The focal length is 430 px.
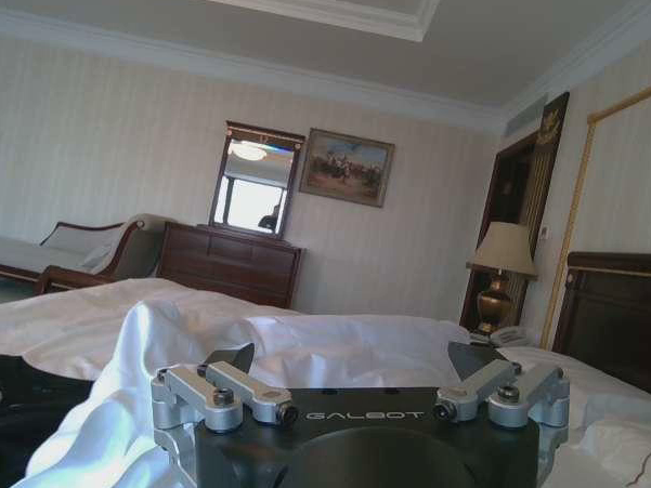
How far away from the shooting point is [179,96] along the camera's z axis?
12.653 feet

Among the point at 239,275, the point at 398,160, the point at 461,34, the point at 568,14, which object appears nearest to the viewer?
the point at 568,14

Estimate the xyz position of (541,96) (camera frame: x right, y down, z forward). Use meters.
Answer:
(1.553, -1.063, 3.073)

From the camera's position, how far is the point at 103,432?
13.64 inches

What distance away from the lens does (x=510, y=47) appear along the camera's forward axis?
9.062 ft

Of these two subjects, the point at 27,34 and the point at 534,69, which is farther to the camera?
the point at 27,34

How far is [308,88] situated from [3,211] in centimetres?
297.3

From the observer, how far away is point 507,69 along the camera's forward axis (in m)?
3.06

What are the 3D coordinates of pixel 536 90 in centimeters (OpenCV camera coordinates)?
(156.0, -113.7, 315.0)

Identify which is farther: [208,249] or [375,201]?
[375,201]

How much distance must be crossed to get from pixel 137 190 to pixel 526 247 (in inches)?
127.37

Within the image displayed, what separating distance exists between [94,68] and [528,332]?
4.12 m

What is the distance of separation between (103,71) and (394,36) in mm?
2646

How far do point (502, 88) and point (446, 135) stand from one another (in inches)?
24.08

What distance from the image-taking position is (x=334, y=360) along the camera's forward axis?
0.75 m

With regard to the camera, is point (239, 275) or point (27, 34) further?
point (27, 34)

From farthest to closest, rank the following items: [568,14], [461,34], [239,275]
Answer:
[239,275]
[461,34]
[568,14]

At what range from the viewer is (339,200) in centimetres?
384.1

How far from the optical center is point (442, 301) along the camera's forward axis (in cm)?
382.1

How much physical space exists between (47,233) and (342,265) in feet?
8.86

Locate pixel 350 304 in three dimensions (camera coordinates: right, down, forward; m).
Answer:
(0.223, 0.546, 3.843)

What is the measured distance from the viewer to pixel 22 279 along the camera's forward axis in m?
3.25

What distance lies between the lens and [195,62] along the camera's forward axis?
3.85 m
